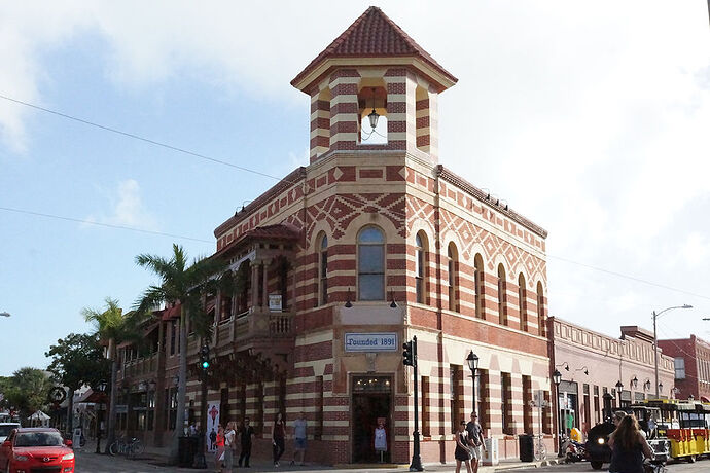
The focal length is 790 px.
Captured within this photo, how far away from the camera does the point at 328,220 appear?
90.9ft

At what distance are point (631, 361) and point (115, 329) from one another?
33.3 metres

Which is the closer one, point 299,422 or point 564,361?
point 299,422

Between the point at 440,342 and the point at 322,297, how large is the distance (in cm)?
452

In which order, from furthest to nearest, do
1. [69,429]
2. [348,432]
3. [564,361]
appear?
[69,429]
[564,361]
[348,432]

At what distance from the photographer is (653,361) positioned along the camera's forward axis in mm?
58656

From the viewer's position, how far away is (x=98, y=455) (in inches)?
1553

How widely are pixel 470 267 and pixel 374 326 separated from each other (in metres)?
6.59

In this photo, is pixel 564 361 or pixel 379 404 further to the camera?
pixel 564 361

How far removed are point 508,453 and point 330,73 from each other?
56.1ft

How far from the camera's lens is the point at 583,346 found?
44.1 metres

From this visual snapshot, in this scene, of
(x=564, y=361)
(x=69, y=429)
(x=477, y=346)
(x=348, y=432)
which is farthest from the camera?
(x=69, y=429)

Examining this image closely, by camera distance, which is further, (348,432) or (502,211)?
(502,211)

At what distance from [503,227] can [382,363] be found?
38.3ft

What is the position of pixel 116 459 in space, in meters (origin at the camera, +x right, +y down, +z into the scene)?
(-10.63, 9.94, 35.06)

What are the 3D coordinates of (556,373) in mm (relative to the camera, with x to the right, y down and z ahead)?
(8539, 5831, 33344)

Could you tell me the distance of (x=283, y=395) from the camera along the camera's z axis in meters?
29.8

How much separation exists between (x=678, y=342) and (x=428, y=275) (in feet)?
192

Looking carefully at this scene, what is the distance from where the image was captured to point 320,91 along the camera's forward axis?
29547 mm

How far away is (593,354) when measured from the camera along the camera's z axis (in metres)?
45.6

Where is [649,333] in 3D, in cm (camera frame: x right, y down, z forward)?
(2228, 735, 5938)

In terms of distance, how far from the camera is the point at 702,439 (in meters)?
32.5

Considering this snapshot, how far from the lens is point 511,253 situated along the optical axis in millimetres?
35781
